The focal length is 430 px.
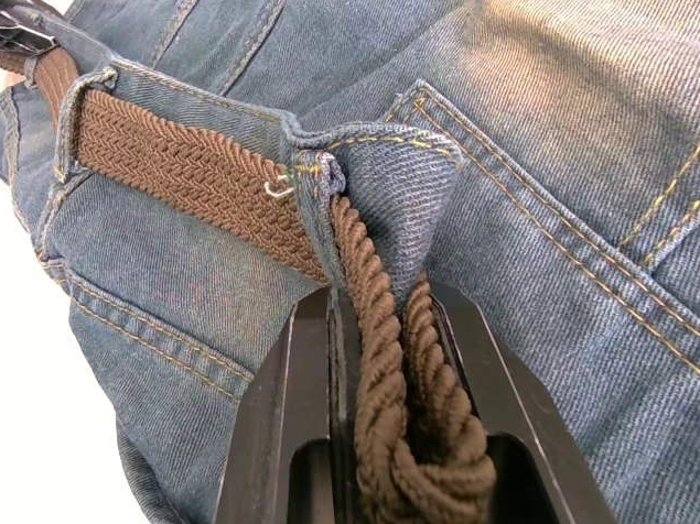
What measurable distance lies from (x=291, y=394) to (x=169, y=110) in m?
0.099

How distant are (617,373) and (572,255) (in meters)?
0.026

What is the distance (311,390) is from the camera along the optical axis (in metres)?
0.061

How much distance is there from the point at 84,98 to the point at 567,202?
137 millimetres

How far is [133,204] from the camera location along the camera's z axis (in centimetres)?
12.6

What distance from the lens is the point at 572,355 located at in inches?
3.52

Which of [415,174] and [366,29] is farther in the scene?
[366,29]

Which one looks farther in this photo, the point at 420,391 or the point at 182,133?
the point at 182,133

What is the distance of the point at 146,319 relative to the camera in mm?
117

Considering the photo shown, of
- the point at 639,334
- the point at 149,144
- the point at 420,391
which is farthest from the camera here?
the point at 149,144

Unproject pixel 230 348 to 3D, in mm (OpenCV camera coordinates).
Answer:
(-29, 21, 106)

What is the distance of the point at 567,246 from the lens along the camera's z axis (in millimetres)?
96

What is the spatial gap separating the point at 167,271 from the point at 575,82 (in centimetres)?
11.9

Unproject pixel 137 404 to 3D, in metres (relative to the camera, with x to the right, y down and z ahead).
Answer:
(-0.059, 0.040, 0.120)

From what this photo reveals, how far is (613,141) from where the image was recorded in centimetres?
10.1

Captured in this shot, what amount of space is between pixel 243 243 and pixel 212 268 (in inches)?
0.43

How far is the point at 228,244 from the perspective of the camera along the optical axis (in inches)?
4.49

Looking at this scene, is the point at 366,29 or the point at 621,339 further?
the point at 366,29

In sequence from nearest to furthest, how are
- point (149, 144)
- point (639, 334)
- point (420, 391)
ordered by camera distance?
1. point (420, 391)
2. point (639, 334)
3. point (149, 144)

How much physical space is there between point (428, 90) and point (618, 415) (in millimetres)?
97

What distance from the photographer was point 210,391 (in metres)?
0.107

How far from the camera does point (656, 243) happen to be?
0.295 ft

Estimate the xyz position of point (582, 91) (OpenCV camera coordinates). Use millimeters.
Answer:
(59, -43, 108)
